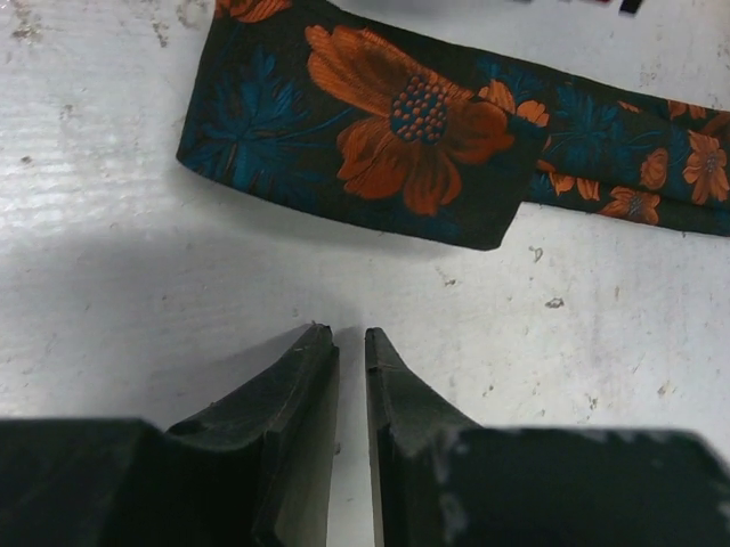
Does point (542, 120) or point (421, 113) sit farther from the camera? point (542, 120)
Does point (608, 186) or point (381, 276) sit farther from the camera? point (608, 186)
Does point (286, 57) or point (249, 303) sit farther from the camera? point (249, 303)
